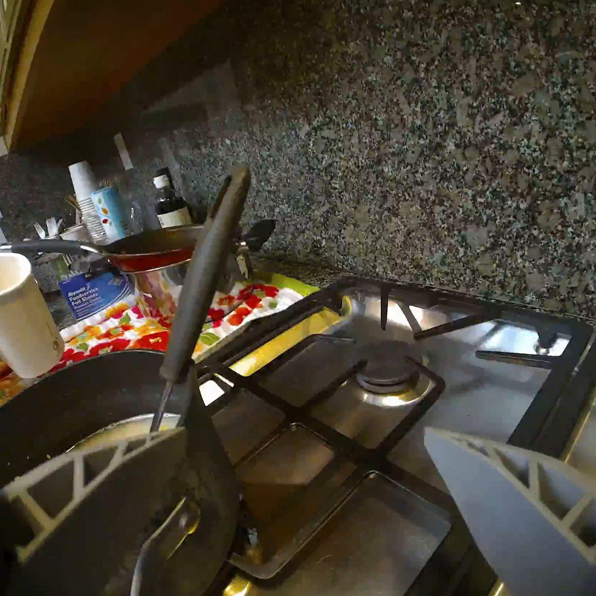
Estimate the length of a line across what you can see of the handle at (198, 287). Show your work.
Actual span ≈ 12.1 cm
Opposite edges: (166, 380), (241, 166)
Apparent span = √((241 - 166)² + (380 - 166)²) = 227 px
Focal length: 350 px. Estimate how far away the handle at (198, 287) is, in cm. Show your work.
Depth = focal length × actual span / apparent span = 350 × 12.1 / 227 = 18.7 cm
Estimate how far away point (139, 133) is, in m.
0.880
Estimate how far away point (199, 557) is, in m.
0.164
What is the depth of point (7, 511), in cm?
5.1
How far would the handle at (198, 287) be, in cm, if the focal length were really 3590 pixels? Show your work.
Depth = focal length × actual span / apparent span = 3590 × 12.1 / 227 = 191.4 cm
